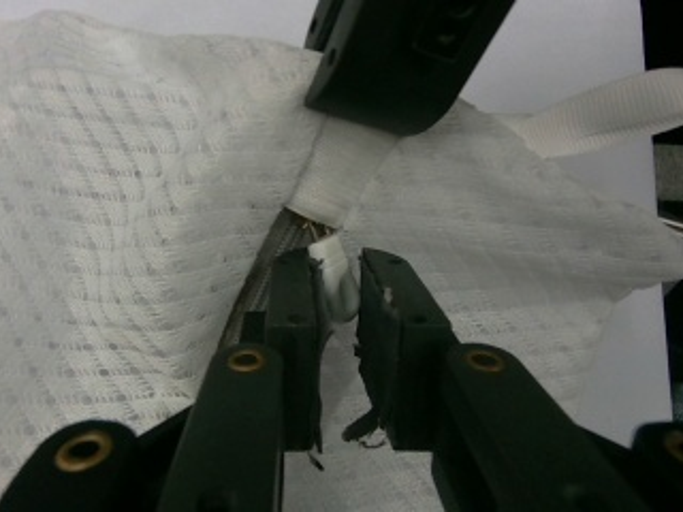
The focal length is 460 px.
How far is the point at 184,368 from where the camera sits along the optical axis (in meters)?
0.125

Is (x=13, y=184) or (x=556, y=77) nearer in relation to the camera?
(x=13, y=184)

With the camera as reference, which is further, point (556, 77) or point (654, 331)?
point (556, 77)

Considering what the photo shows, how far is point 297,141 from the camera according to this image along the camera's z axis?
123mm

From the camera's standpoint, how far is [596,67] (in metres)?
0.235

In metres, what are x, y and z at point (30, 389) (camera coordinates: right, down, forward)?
(-0.089, 0.038, 0.125)

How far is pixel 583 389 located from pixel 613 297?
0.036 metres

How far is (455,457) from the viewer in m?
0.064

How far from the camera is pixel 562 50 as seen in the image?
23.9 cm

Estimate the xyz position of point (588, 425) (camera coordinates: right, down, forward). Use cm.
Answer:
(7.1, 4.9, 14.0)

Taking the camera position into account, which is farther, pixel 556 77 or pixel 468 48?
pixel 556 77

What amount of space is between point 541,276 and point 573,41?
0.501 feet

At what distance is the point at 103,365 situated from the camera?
5.03 inches

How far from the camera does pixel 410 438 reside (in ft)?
0.244

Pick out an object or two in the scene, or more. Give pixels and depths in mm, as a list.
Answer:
- towel [90,237]: 142 mm

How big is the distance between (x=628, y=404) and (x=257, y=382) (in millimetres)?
132

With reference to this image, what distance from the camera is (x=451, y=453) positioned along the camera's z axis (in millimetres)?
65

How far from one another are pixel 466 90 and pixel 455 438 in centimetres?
18.8
